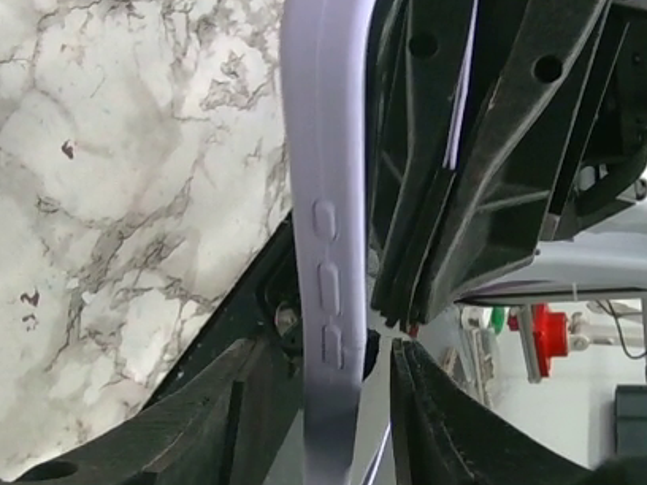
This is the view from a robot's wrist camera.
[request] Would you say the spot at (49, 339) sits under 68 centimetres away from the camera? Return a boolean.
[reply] true
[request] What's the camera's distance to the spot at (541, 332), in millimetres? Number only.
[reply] 1453
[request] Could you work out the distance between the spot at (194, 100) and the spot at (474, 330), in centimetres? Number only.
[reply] 69.5
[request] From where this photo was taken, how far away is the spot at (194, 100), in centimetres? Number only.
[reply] 42.3
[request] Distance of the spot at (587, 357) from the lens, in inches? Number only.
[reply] 116.2
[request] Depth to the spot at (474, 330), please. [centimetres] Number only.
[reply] 98.7
